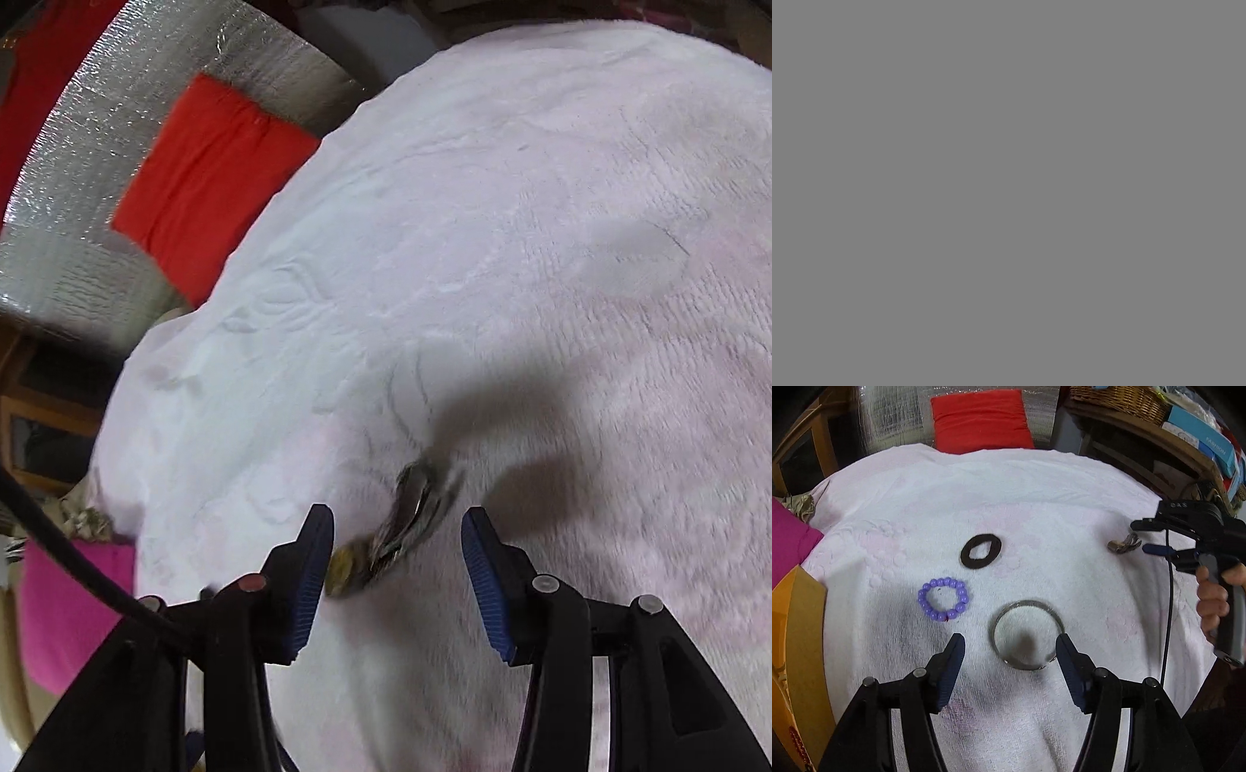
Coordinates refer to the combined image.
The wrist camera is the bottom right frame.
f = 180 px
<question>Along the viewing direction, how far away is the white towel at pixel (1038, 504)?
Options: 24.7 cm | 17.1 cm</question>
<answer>24.7 cm</answer>
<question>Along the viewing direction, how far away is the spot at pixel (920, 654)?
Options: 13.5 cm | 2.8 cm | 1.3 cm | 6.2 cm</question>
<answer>13.5 cm</answer>
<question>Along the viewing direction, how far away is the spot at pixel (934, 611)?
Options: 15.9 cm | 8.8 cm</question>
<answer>15.9 cm</answer>
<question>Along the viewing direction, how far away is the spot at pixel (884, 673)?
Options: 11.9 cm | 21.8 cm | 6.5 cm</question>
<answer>11.9 cm</answer>
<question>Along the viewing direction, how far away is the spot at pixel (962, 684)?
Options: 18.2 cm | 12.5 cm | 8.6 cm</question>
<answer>12.5 cm</answer>
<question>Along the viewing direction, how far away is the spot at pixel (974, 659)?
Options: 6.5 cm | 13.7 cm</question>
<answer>13.7 cm</answer>
